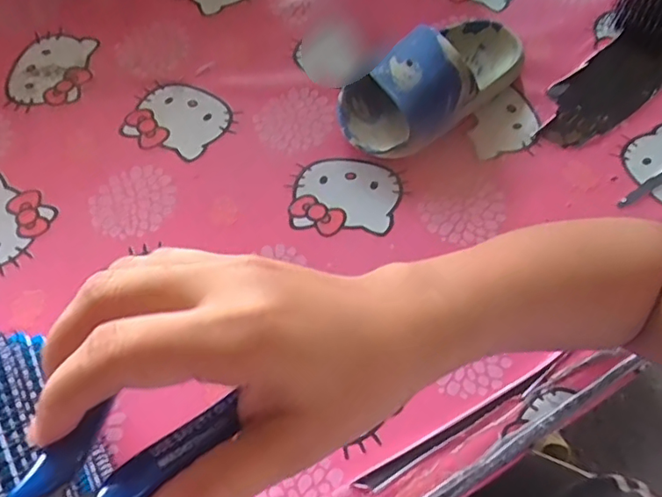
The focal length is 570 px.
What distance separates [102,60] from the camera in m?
0.507

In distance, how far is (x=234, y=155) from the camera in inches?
18.12

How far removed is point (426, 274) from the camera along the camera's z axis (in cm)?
22.6

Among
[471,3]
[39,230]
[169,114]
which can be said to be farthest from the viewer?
[471,3]

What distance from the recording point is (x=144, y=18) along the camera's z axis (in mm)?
530

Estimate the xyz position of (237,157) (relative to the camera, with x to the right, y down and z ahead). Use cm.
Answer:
(-7.6, -7.4, 45.9)

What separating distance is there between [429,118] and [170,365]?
0.335 meters

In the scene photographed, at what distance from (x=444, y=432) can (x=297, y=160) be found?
0.236 meters

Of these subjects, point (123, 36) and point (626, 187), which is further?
point (123, 36)

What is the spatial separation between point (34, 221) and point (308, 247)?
8.38 inches

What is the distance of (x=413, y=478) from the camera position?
1.164 feet

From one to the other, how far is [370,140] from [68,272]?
0.826ft

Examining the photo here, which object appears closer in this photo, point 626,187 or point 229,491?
point 229,491

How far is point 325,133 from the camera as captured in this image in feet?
1.540

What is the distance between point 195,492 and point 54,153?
1.238 feet

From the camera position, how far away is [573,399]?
0.370m

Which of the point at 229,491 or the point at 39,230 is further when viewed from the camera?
the point at 39,230

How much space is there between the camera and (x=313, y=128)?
474 millimetres

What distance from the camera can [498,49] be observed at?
48.8 cm

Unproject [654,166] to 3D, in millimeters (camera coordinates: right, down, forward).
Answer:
(260, -66, 455)

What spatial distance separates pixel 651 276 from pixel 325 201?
0.238 meters

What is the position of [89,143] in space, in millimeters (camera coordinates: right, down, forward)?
(-200, -87, 468)

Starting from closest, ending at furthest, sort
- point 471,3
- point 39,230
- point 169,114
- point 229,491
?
point 229,491, point 39,230, point 169,114, point 471,3
